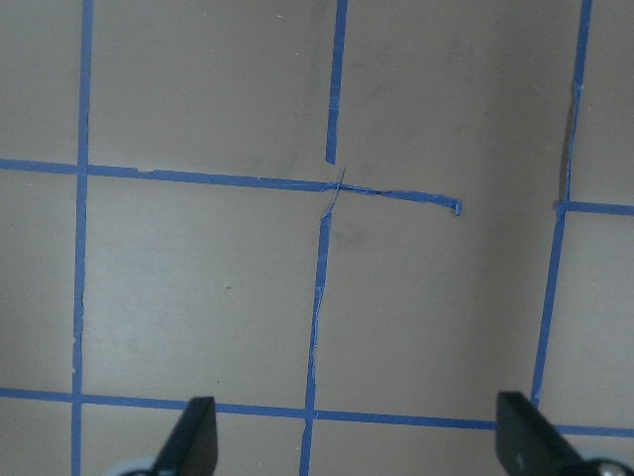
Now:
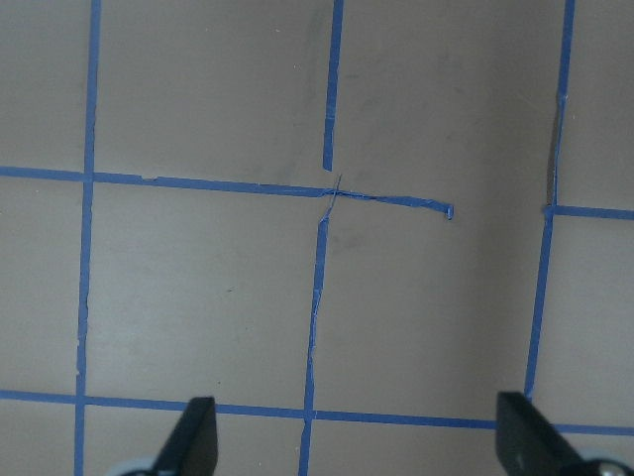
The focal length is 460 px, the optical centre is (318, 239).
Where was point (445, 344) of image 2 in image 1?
[450, 344]
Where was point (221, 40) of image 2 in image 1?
[219, 25]
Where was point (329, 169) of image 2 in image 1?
[332, 162]
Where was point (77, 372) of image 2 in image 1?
[73, 370]
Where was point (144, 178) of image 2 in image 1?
[140, 170]
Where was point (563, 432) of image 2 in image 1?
[567, 434]
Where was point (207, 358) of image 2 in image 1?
[206, 356]
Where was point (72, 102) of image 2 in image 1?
[65, 91]
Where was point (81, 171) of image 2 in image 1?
[75, 163]
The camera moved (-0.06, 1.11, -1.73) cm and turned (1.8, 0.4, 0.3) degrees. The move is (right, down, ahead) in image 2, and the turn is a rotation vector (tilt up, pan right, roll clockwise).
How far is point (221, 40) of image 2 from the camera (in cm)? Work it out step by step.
In image 1: (219, 25)
Lens distortion: small
Corrected for the turn = (219, 25) rotated by (-1.8, -0.4, -0.3) degrees = (216, 43)
Shift in x = 216 - 221 = -5 px, too small to triangulate
Depth: about 46.5 cm
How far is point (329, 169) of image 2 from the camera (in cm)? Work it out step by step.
In image 1: (332, 162)
Lens distortion: small
Corrected for the turn = (332, 162) rotated by (-1.8, -0.4, -0.3) degrees = (328, 177)
Shift in y = 177 - 169 = 8 px, too small to triangulate
Depth: about 47.8 cm
